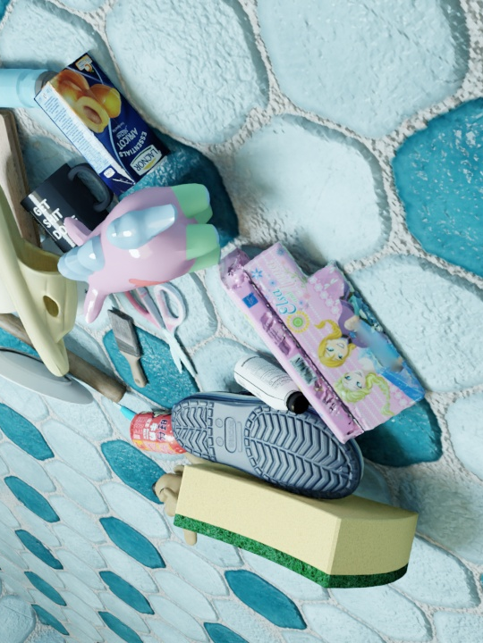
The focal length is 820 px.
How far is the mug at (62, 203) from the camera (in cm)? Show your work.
Edges: (41, 227), (100, 177)
Real span across the view ≈ 8.9 cm
Span in pixels = √((100 - 41)² + (227 - 177)²) = 77 px
Depth = focal length × real span / span in pixels = 820 × 8.9 / 77 = 94.8 cm
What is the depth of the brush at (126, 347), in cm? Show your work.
Edges: (117, 308), (141, 387)
Real span across the view ≈ 11.5 cm
Span in pixels = √((141 - 117)² + (387 - 308)²) = 83 px
Depth = focal length × real span / span in pixels = 820 × 11.5 / 83 = 113.6 cm
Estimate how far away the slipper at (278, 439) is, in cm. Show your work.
Edges: (170, 412), (362, 468)
Real span across the view ≈ 24.2 cm
Span in pixels = √((362 - 170)² + (468 - 412)²) = 200 px
Depth = focal length × real span / span in pixels = 820 × 24.2 / 200 = 99.2 cm
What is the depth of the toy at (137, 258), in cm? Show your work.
Edges: (59, 272), (210, 200)
Real span across the view ≈ 16.9 cm
Span in pixels = √((210 - 59)² + (272 - 200)²) = 167 px
Depth = focal length × real span / span in pixels = 820 × 16.9 / 167 = 83.0 cm
